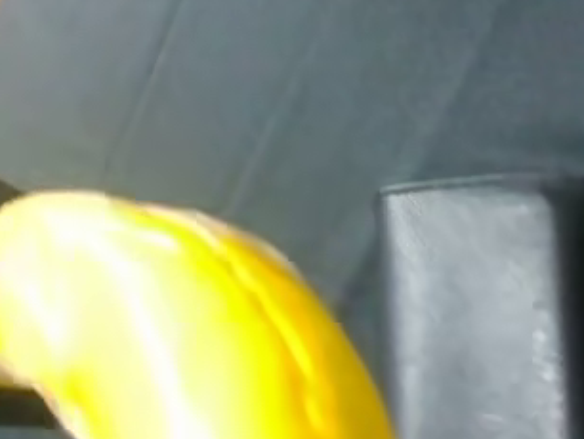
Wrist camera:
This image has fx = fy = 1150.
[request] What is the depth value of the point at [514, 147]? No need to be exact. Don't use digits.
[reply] thirty-eight centimetres
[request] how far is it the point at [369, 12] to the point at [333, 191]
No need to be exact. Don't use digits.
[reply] seven centimetres
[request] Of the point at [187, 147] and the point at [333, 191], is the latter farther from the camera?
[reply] no
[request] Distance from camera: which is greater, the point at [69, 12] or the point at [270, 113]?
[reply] the point at [69, 12]
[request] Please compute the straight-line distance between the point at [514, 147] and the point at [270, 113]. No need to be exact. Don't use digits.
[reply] thirteen centimetres
